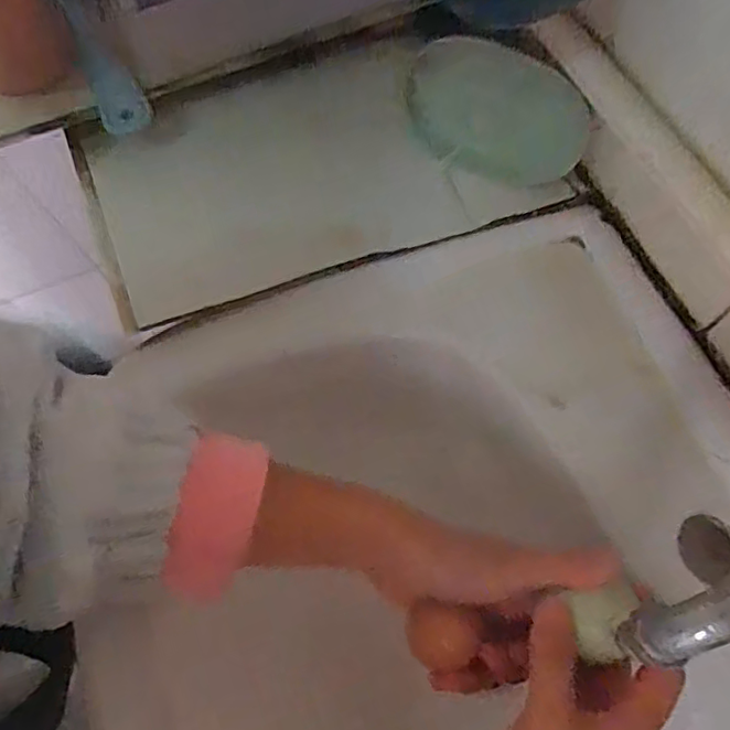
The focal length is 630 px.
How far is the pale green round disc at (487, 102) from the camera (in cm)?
39.8
